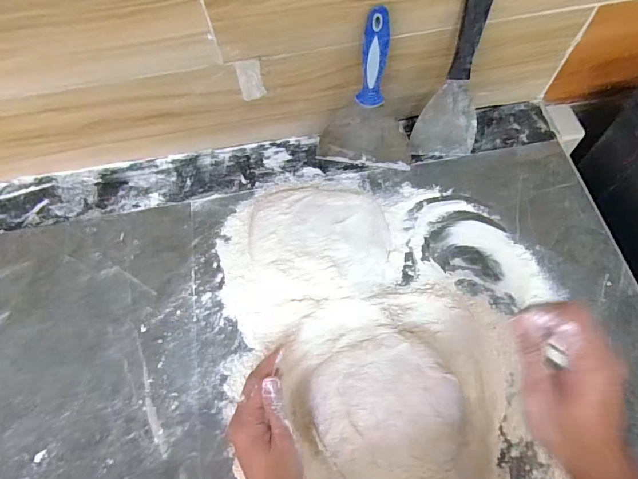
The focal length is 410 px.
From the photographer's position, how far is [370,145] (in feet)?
2.05

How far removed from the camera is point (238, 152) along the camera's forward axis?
0.68 m

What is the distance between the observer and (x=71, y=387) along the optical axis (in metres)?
0.52

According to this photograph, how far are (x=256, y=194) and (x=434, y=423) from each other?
40.3 centimetres

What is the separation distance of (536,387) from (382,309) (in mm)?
231

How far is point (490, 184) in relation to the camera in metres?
0.62

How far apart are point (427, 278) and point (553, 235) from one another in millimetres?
195

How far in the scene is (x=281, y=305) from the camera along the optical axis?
1.767ft

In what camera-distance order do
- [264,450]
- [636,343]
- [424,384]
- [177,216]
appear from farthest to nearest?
[177,216]
[636,343]
[424,384]
[264,450]

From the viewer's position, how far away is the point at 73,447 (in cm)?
48.6

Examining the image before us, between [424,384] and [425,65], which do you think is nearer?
[424,384]

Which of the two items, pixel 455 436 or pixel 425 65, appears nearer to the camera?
pixel 455 436

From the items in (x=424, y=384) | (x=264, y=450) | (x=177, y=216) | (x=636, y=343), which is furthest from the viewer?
(x=177, y=216)

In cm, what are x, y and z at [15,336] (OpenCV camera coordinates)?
(-40.2, 12.8, 53.8)

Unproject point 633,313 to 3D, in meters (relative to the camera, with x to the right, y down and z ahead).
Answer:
(0.414, 0.097, 0.534)

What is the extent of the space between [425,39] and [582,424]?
18.54 inches

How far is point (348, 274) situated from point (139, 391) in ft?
1.00

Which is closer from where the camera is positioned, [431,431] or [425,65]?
[431,431]

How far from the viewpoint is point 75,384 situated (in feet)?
1.69

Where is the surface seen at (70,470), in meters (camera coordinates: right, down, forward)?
(-0.294, 0.272, 0.479)

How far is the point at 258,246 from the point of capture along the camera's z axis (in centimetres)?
56.6

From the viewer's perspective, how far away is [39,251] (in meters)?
0.60

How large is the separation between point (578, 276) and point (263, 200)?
45.7 cm
